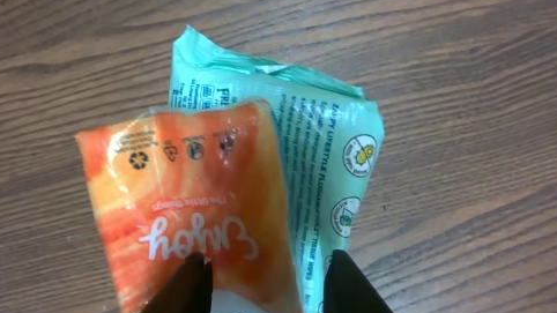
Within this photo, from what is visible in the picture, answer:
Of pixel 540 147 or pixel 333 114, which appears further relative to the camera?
pixel 540 147

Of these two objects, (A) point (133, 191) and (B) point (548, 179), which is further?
(B) point (548, 179)

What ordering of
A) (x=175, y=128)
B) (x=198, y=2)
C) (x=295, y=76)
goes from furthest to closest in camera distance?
(x=198, y=2)
(x=295, y=76)
(x=175, y=128)

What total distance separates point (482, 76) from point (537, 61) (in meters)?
0.033

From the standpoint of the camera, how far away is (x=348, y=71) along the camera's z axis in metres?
0.223

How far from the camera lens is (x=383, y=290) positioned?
0.782ft

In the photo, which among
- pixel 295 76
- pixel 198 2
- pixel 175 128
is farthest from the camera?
pixel 198 2

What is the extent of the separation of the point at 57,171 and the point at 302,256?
0.183m

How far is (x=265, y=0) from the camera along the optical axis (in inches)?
8.59

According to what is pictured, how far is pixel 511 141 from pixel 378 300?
0.652 feet

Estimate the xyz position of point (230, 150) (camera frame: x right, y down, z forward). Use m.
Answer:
(-0.012, -0.001, 0.093)

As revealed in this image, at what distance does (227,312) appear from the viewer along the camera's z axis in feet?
0.332

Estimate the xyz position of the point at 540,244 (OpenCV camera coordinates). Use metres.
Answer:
(0.157, 0.053, 0.235)

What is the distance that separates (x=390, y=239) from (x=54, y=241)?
0.692 ft

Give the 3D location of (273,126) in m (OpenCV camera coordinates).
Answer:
(-0.001, -0.008, 0.096)

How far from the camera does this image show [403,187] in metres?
0.231

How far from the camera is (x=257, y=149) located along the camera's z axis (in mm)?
94

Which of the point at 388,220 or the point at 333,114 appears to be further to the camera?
the point at 388,220

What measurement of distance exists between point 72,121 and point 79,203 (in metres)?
0.052

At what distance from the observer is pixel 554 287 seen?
0.779ft

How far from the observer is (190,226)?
97 millimetres

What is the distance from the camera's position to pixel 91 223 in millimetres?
233
